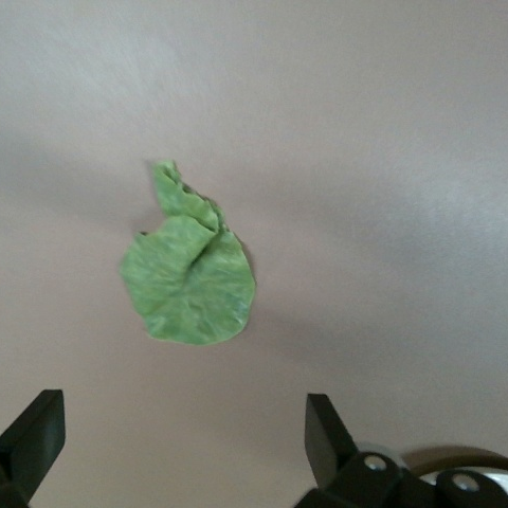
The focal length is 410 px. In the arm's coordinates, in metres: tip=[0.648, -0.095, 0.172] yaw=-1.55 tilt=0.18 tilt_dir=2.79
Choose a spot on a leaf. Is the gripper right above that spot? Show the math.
Leaf: at (186, 270)
Spot straight below the gripper: (212, 283)
Gap right in the picture ≈ -0.020 m
Gap up in the picture ≈ 0.012 m
Picture right, in the arm's axes = (cos(yaw), sin(yaw)) = (cos(-1.55), sin(-1.55)) = (0.021, -1.000)
Picture up, in the arm's axes = (-sin(yaw), cos(yaw)) = (1.000, 0.021)
Move = gap right * picture right + gap up * picture up = -0.020 * (0.021, -1.000) + 0.012 * (1.000, 0.021) = (0.012, 0.020) m
Goal = tip + move = (0.648, -0.095) + (0.012, 0.020) = (0.660, -0.075) m
Length of the move = sqrt(0.012^2 + 0.020^2) = 0.023 m
Lined up (within 0.02 m)? 0.023 >= 0.02, so no
